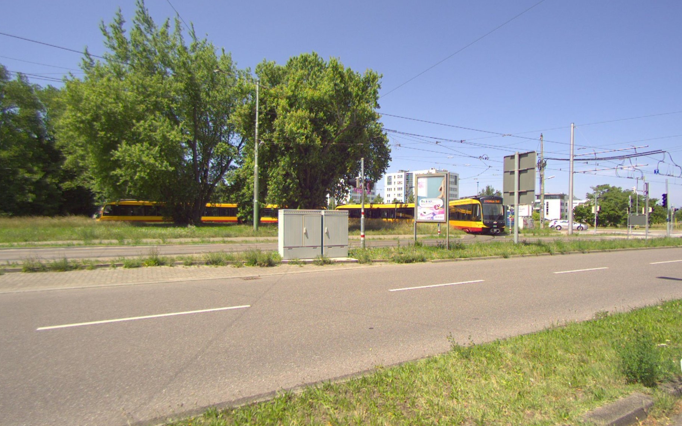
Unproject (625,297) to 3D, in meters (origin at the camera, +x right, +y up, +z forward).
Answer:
(5.30, -1.52, 6.81)

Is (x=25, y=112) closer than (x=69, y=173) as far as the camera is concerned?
Yes

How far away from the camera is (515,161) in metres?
17.8

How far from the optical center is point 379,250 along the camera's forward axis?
13779 mm

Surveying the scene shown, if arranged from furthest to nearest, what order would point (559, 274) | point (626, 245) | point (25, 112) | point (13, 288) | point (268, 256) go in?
point (25, 112) → point (626, 245) → point (268, 256) → point (559, 274) → point (13, 288)

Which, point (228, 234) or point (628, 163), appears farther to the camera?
point (628, 163)

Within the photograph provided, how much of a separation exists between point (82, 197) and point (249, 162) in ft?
171

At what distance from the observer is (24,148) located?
59.2m

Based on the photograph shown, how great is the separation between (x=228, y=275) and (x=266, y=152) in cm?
2253

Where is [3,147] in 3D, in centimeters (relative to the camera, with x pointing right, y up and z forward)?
(-5191, 972, 5690)

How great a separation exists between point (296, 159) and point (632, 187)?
171 ft

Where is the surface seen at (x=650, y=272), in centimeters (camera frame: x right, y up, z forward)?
(859, -159, 1011)

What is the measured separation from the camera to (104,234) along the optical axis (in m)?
19.7

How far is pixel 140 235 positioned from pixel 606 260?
19.6 metres

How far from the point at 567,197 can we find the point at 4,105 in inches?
3116

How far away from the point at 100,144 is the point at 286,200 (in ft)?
57.2

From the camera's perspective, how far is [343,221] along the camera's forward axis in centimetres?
1323

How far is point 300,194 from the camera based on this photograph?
30.3 metres

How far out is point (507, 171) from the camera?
18.4 meters

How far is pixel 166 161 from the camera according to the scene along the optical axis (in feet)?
99.2

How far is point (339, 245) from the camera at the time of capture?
13167 millimetres

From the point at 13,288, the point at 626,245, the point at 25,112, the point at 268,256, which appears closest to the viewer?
the point at 13,288

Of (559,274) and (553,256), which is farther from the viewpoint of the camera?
(553,256)
